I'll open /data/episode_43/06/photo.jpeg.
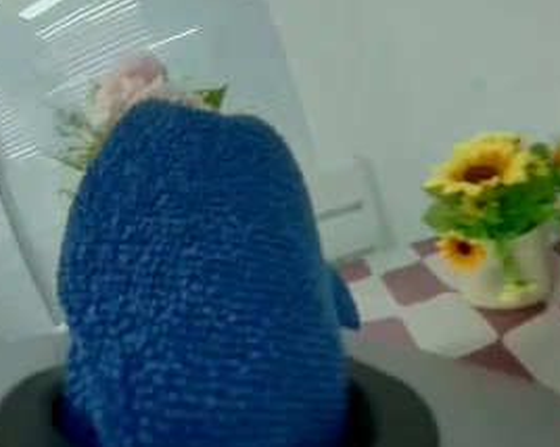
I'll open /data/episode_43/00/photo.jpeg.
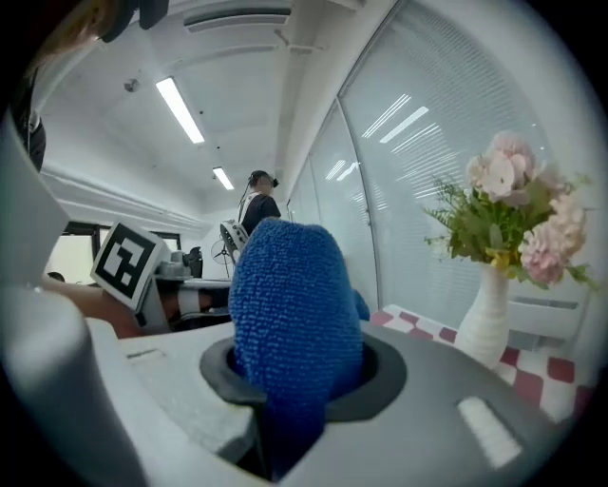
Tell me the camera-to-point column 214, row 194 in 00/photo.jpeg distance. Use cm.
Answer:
394.7 cm
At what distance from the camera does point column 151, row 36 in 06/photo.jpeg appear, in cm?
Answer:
71.6 cm
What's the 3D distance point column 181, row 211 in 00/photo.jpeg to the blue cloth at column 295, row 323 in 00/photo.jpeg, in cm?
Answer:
439.6 cm
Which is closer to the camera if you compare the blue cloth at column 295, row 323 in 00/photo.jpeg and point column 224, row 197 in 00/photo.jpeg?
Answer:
the blue cloth at column 295, row 323 in 00/photo.jpeg
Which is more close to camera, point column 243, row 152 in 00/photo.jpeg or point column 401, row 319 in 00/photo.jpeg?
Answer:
point column 401, row 319 in 00/photo.jpeg
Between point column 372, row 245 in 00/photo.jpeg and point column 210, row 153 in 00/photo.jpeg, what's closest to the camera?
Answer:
point column 372, row 245 in 00/photo.jpeg
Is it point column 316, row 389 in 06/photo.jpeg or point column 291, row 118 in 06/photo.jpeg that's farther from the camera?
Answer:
point column 291, row 118 in 06/photo.jpeg
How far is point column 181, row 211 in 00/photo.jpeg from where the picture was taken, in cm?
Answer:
296.0 cm
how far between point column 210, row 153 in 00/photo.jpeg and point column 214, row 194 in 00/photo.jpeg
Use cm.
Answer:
169.7 cm
